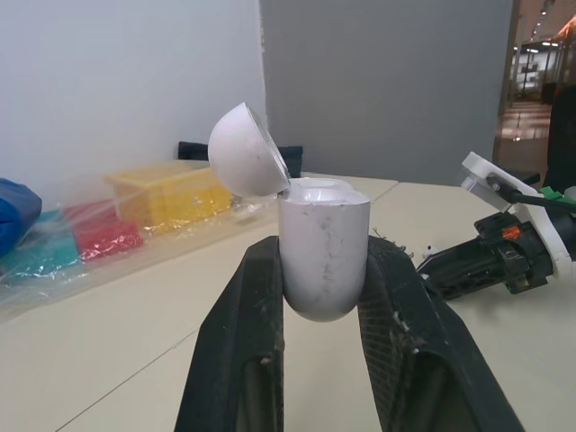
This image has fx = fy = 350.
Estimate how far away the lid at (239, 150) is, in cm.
7.9
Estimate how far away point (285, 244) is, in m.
0.080
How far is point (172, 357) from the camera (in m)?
0.262
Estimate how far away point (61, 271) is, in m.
0.373
